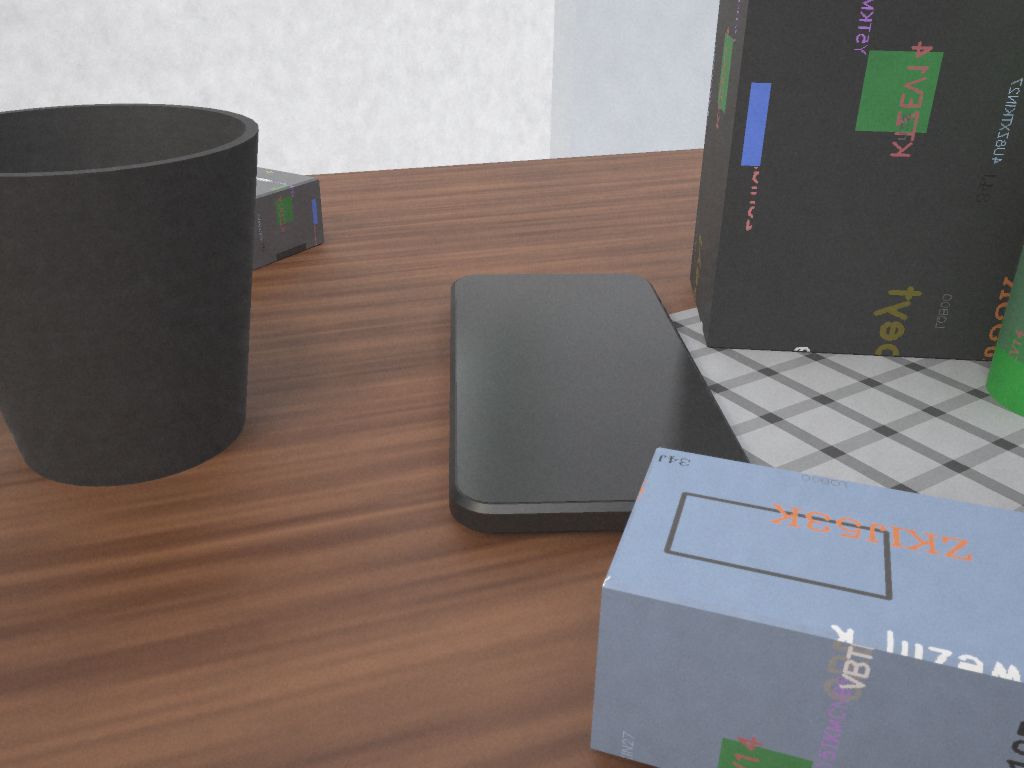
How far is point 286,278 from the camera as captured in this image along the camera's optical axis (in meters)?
0.357

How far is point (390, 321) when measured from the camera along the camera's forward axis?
320mm

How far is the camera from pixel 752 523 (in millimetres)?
151

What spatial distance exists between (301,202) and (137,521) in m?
0.198

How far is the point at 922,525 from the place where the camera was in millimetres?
151

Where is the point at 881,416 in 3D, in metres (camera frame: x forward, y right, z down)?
(0.260, 0.106, 0.009)

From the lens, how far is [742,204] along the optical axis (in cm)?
27.8

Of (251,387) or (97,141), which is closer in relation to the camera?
(97,141)

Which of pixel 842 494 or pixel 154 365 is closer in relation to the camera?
pixel 842 494

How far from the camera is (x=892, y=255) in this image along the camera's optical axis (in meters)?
0.280

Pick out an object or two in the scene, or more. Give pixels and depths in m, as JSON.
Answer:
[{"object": "cup", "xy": [125, 287], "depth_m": 0.197}]

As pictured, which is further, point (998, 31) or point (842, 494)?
point (998, 31)

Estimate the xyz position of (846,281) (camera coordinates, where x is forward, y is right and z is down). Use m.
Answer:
(0.285, 0.105, -0.032)

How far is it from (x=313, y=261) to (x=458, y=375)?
141 mm

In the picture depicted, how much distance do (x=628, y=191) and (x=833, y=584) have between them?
1.215ft

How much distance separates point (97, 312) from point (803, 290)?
205mm

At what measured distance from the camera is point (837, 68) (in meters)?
0.258

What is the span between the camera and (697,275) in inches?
13.14
